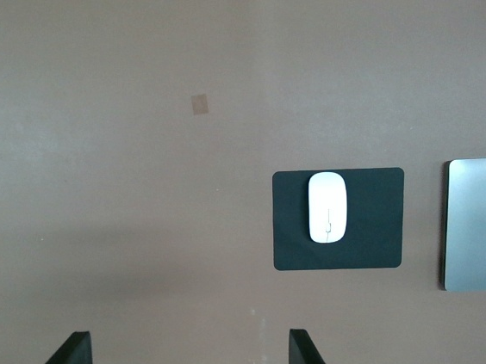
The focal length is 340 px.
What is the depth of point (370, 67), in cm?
50.5
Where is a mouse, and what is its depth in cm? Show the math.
Pixel: (327, 207)
Edges: (327, 172), (327, 243)
Size in the image = 243 − 172 = 71 px
Real size ≈ 11.3 cm
Distance = focal length × real size ÷ size in the image = 340 × 11.3 ÷ 71 = 54.1 cm
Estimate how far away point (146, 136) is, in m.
0.534
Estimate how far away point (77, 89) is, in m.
0.529
